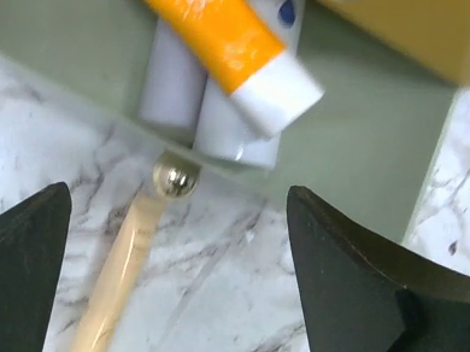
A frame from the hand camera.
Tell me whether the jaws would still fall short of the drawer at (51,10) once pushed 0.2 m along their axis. no
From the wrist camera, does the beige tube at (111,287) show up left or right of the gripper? left
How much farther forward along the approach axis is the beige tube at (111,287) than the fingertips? around 1.9 cm
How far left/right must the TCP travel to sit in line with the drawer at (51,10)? left by 5.7 cm
